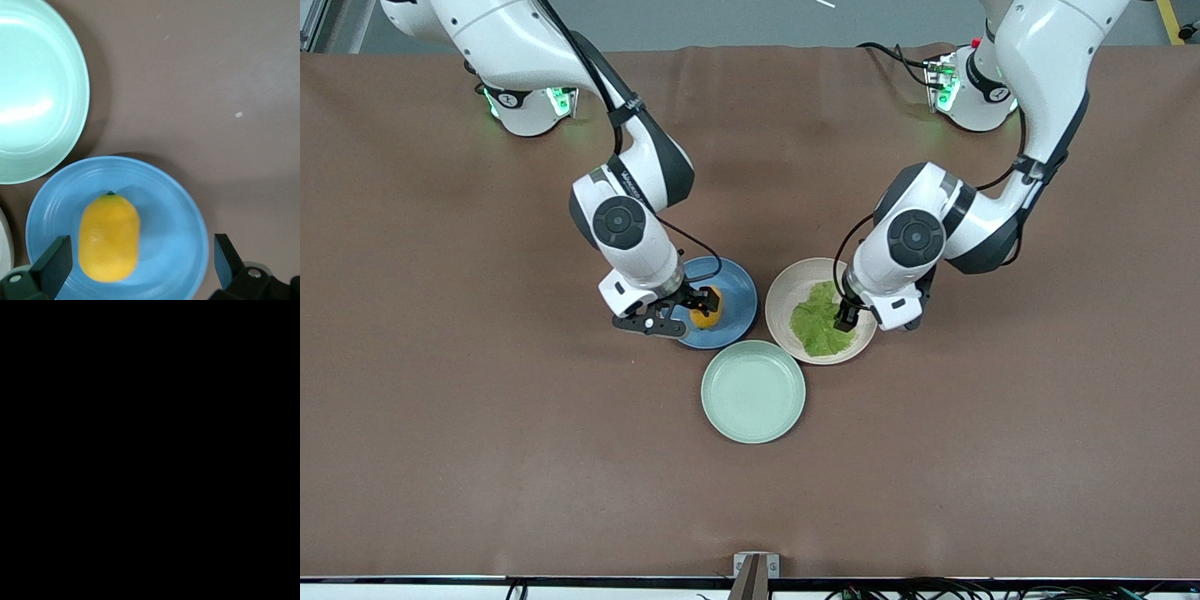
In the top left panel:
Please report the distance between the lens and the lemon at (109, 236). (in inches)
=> About 8.6 inches.
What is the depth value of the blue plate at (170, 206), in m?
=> 0.261 meters.
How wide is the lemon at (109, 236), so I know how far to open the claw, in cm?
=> Approximately 5.6 centimeters.
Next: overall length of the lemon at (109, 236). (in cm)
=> 8.2 centimeters or so.
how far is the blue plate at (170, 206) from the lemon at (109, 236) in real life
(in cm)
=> Estimated: 7.3 centimeters.
